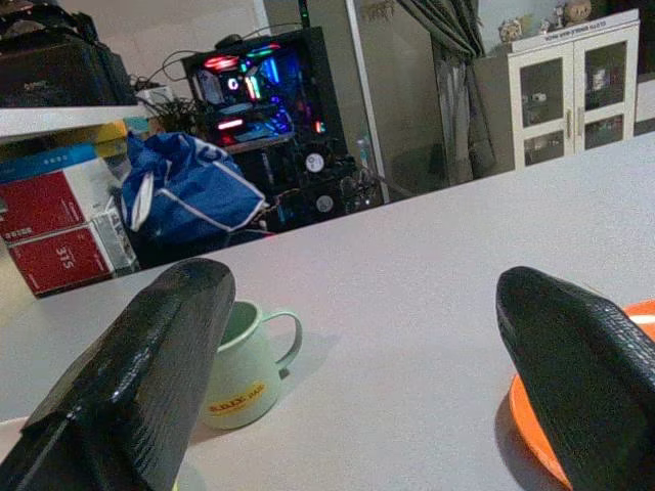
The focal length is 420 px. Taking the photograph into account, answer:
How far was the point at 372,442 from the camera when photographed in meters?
0.29

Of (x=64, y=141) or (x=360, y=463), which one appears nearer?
(x=360, y=463)

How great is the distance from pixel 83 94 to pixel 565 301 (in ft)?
3.47

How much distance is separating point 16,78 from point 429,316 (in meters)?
0.96

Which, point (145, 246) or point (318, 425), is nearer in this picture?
point (318, 425)

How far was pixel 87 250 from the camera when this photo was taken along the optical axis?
75.2 centimetres

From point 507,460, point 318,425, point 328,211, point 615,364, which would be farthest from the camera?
point 328,211

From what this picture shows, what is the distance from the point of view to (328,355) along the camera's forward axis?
0.39 metres

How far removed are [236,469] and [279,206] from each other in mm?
784

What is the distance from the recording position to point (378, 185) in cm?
95.1

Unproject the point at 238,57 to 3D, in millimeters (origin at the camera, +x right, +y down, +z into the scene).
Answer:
(-274, -541, 1202)

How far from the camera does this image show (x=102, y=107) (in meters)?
0.84

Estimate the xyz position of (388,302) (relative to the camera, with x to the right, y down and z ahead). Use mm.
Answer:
(59, 62, 451)

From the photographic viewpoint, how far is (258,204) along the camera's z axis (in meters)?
0.87

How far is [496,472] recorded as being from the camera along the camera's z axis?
9.60 inches

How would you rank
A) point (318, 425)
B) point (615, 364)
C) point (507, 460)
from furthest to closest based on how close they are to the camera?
1. point (318, 425)
2. point (507, 460)
3. point (615, 364)

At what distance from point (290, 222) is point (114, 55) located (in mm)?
611

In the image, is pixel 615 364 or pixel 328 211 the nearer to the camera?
pixel 615 364

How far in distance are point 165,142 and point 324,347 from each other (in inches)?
23.75

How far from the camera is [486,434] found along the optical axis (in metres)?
0.27

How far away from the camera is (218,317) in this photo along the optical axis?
93mm

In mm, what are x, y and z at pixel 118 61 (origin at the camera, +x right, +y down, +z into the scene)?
(-550, -466, 1055)

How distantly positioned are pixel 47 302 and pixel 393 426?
65.3 cm
